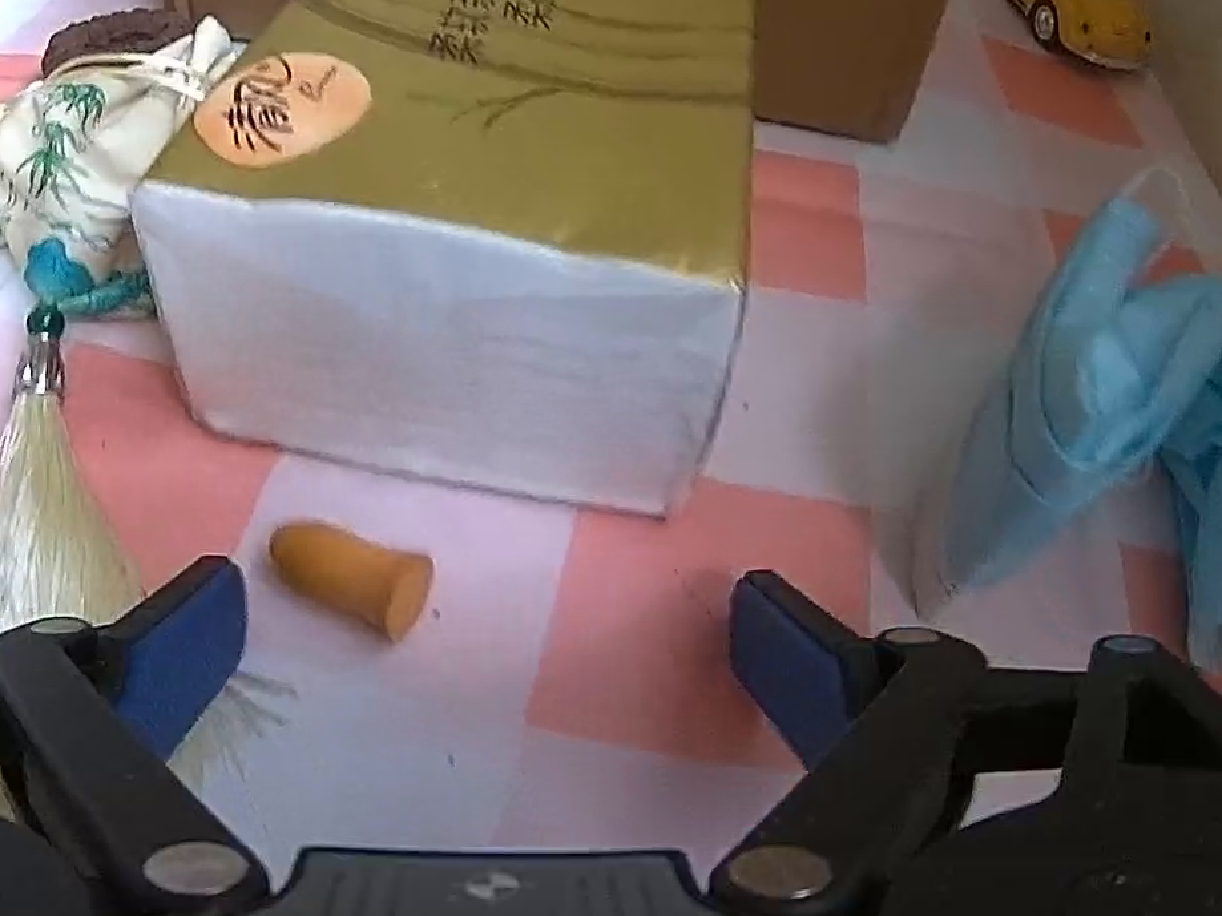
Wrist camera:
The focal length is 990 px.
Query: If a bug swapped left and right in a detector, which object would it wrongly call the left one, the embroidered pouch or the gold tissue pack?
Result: the gold tissue pack
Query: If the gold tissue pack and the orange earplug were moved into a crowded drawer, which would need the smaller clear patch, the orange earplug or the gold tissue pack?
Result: the orange earplug
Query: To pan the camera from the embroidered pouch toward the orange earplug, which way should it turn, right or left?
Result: right
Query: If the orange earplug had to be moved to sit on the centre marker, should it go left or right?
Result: right
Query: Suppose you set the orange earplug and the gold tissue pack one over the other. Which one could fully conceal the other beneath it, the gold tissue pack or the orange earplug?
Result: the gold tissue pack
